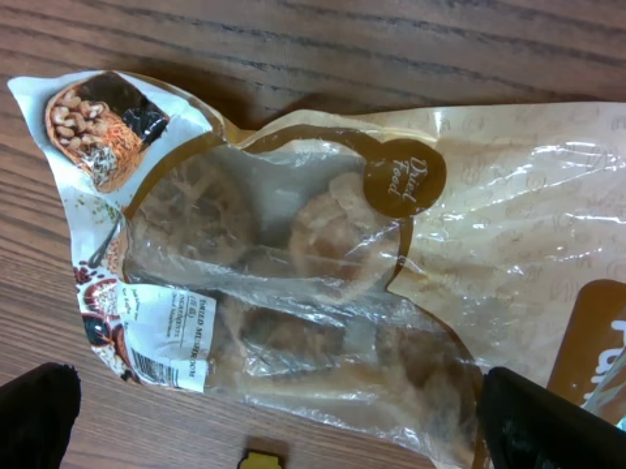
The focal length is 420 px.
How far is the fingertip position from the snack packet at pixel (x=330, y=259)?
Approximately 4.9 centimeters
